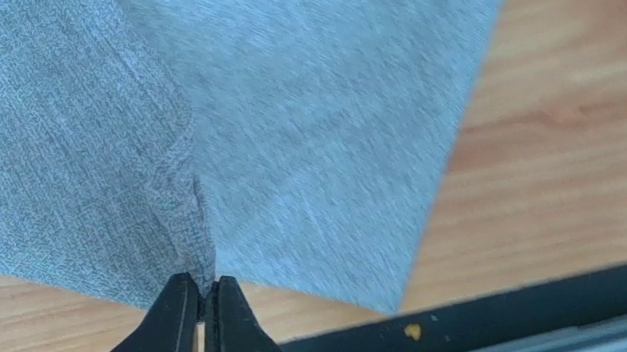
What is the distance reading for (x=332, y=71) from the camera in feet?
0.826

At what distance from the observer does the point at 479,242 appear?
28.7 cm

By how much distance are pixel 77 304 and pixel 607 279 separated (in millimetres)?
236

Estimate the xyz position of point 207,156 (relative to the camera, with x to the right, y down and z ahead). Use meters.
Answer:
(-0.040, -0.007, 0.242)

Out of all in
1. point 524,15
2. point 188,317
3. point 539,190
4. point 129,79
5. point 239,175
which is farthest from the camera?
point 539,190

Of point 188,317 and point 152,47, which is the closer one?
point 188,317

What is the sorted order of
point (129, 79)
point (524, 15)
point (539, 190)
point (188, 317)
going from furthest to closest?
point (539, 190) → point (524, 15) → point (129, 79) → point (188, 317)

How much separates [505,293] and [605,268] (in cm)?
4.7

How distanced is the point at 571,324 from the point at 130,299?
0.211m

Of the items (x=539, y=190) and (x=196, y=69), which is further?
(x=539, y=190)

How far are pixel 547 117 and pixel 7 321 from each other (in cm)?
23.1

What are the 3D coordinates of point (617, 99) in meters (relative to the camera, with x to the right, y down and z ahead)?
(0.122, -0.031, 0.291)

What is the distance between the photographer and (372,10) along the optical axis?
0.251m

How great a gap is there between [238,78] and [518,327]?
179 millimetres

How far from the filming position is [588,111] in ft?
0.947

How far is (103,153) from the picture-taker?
222 millimetres

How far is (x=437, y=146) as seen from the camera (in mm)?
271

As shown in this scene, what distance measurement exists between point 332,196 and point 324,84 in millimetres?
44

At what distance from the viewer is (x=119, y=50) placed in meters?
0.219

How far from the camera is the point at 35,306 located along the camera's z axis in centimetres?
23.3

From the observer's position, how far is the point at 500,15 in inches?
10.51

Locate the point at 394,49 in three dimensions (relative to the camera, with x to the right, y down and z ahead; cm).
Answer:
(2.9, -4.7, 25.7)

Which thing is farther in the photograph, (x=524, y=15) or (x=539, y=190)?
(x=539, y=190)
